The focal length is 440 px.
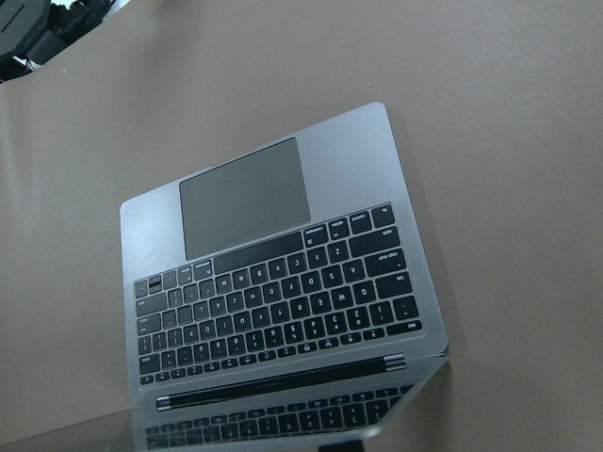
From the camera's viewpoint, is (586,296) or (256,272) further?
(256,272)

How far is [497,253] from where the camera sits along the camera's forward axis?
318mm

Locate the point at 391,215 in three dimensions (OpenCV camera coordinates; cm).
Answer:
(7.1, -0.8, 34.8)

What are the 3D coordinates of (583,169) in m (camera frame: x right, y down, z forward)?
(0.197, -0.039, 0.305)

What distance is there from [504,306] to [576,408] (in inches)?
2.95

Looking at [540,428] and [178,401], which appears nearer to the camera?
[540,428]

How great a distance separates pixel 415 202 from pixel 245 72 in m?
0.231

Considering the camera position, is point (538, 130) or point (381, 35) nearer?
point (538, 130)

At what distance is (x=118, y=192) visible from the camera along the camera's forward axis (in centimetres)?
49.8

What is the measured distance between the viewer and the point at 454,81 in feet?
1.174

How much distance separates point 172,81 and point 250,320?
0.292 meters

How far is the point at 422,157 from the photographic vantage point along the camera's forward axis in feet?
1.167

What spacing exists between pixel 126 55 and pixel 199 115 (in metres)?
0.160

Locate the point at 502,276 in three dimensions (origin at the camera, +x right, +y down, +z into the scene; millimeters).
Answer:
(144, 37, 313)

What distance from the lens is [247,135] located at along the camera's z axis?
43.7 centimetres

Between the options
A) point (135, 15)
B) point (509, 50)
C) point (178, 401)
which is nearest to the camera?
point (509, 50)

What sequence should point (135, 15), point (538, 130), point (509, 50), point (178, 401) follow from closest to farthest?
point (538, 130) → point (509, 50) → point (178, 401) → point (135, 15)

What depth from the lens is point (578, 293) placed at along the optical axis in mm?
292

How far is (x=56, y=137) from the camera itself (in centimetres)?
57.0

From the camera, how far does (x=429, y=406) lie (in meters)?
0.316

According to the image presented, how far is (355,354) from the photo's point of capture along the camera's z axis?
33.7 centimetres

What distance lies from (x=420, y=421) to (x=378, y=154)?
0.208 metres

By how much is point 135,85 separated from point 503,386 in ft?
1.619
